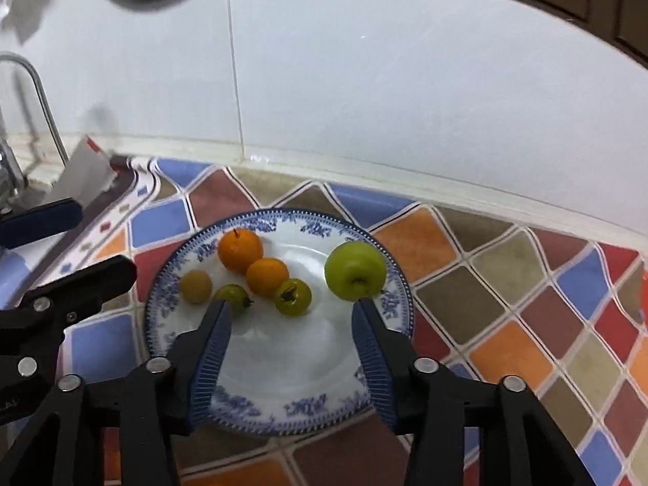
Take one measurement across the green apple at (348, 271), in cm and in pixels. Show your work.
Actual size ≈ 4.9 cm
Opposite edges: (324, 271), (386, 271)
Size in the image = 386 − 324 = 62 px
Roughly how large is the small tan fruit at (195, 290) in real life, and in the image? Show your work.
Actual size ≈ 3.0 cm
Opposite edges: (195, 269), (195, 305)
Size in the image = 305 − 269 = 36 px
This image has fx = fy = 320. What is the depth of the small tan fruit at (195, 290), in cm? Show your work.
Depth = focal length × actual size / size in the image = 320 × 3.0 / 36 = 26.7 cm
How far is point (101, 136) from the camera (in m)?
0.407
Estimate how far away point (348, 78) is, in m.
0.258
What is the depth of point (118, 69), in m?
0.323
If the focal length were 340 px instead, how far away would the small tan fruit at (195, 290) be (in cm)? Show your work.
Depth = focal length × actual size / size in the image = 340 × 3.0 / 36 = 28.3 cm
